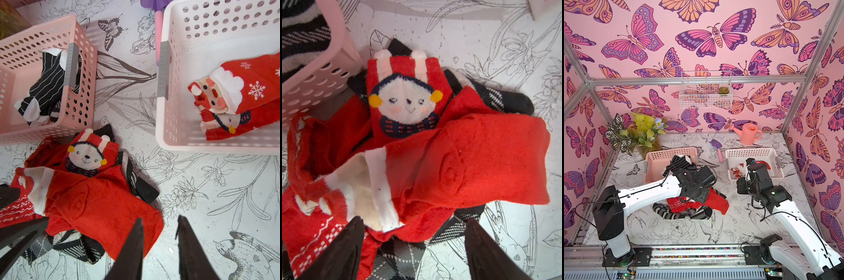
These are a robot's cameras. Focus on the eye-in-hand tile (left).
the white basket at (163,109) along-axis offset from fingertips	13 centimeters
